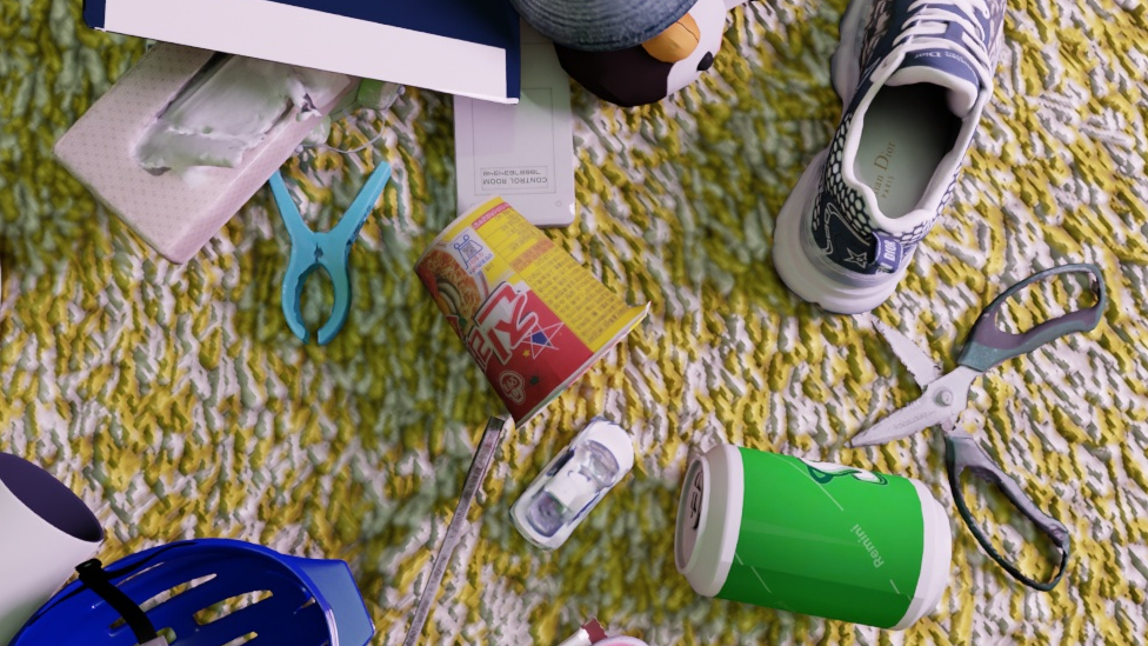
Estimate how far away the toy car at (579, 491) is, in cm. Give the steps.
Opposite edges: (622, 429), (524, 538)
True span across the view ≈ 8.9 cm
Span in the image = √((622 − 524)² + (538 − 429)²) = 147 px
Focal length ≈ 1080 px
Distance = focal length × true span / span in the image = 1080 × 8.9 / 147 = 65.4 cm
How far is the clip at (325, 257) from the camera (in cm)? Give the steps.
Opposite edges: (383, 161), (301, 341)
True span across the view ≈ 12.2 cm
Span in the image = √((383 − 301)² + (341 − 161)²) = 198 px
Distance = focal length × true span / span in the image = 1080 × 12.2 / 198 = 66.5 cm
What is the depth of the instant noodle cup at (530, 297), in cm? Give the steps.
Opposite edges: (454, 219), (584, 372)
True span across the view ≈ 11.7 cm
Span in the image = √((584 − 454)² + (372 − 219)²) = 201 px
Distance = focal length × true span / span in the image = 1080 × 11.7 / 201 = 62.9 cm
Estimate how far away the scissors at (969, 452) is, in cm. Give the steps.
Opposite edges: (1047, 268), (1047, 591)
True span across the view ≈ 20.2 cm
Span in the image = 591 − 268 = 323 px
Distance = focal length × true span / span in the image = 1080 × 20.2 / 323 = 67.5 cm
